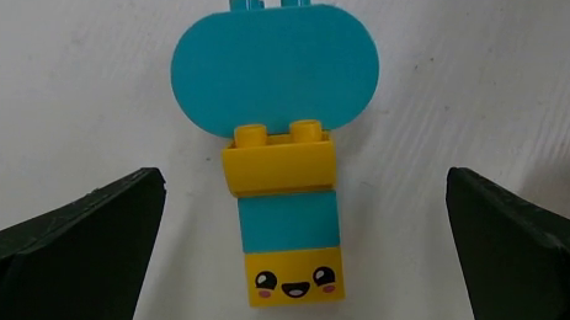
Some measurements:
### Euclidean distance, fingertips → the yellow face brick near [287, 278]? Round it.
3 centimetres

